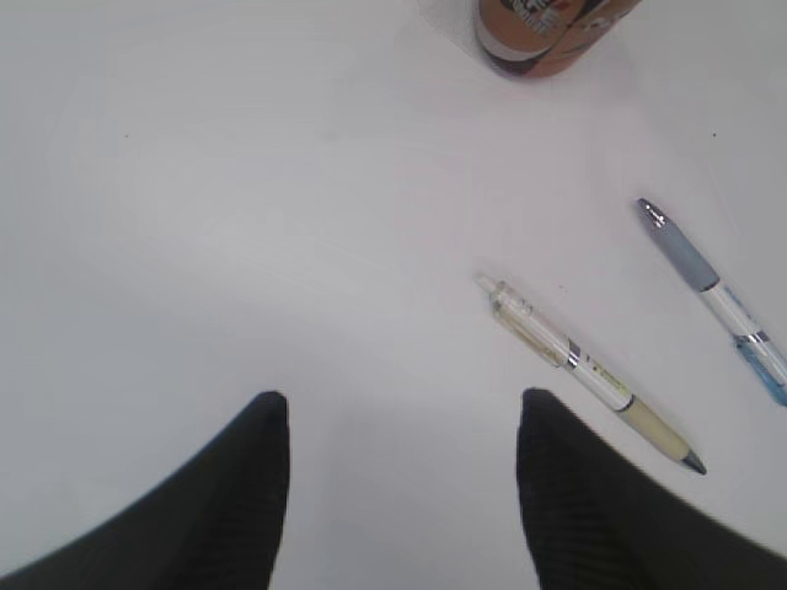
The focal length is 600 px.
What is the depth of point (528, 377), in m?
0.293
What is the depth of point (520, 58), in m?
0.277
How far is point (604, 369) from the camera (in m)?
0.291
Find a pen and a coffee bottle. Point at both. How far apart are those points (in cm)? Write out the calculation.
Pen: at (512, 310), depth ≈ 28.4 cm
Coffee bottle: at (534, 37), depth ≈ 25.6 cm
Difference in the image plane ≈ 11.7 cm
Depth difference = 28.4 - 25.6 = 2.8 cm
Straight-line distance = sqrt(difference in the image plane^2 + depth difference^2) = sqrt(11.7^2 + 2.8^2) = 12.0 cm
